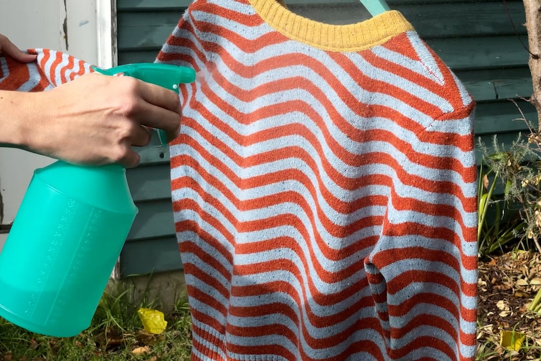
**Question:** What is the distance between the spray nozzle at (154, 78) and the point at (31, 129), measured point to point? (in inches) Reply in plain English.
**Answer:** It comes to 5.0 in.

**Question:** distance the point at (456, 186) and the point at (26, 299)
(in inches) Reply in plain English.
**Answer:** Just about 15.9 in.

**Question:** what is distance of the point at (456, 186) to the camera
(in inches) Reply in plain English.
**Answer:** Roughly 32.7 in from the viewpoint.

